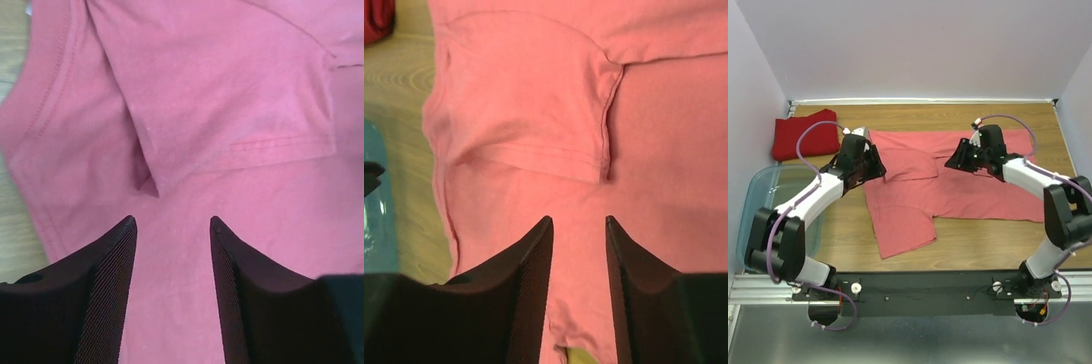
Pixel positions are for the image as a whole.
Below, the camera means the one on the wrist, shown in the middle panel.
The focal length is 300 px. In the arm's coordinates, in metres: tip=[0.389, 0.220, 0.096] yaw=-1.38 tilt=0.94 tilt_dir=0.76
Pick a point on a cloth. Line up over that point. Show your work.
Cloth: at (709, 137)
Where the gripper would land: (646, 199)
Error right in the picture ≈ 0.042 m
Error up in the picture ≈ 0.043 m
Picture right, in the arm's axes = (cos(yaw), sin(yaw)) = (cos(-1.38), sin(-1.38)) = (0.190, -0.982)
Picture up, in the arm's axes = (-sin(yaw), cos(yaw)) = (0.982, 0.190)
Move = error right × picture right + error up × picture up = 0.042 × (0.190, -0.982) + 0.043 × (0.982, 0.190) = (0.050, -0.033) m
New position = tip + move = (0.389, 0.220) + (0.050, -0.033) = (0.439, 0.187) m
Length of the move = √(0.050² + (-0.033)²) = 0.060 m
Lined up before the move (within 0.02 m)? 0.060 ≥ 0.02, so no
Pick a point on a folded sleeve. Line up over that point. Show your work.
Folded sleeve: at (527, 99)
Where the gripper would land: (646, 199)
Error right in the picture ≈ -0.112 m
Error up in the picture ≈ 0.080 m
Picture right, in the arm's axes = (cos(yaw), sin(yaw)) = (cos(-1.38), sin(-1.38)) = (0.190, -0.982)
Picture up, in the arm's axes = (-sin(yaw), cos(yaw)) = (0.982, 0.190)
Move = error right × picture right + error up × picture up = -0.112 × (0.190, -0.982) + 0.080 × (0.982, 0.190) = (0.057, 0.125) m
New position = tip + move = (0.389, 0.220) + (0.057, 0.125) = (0.446, 0.345) m
Length of the move = √(0.057² + 0.125²) = 0.137 m
Lined up before the move (within 0.02 m)? 0.137 ≥ 0.02, so no
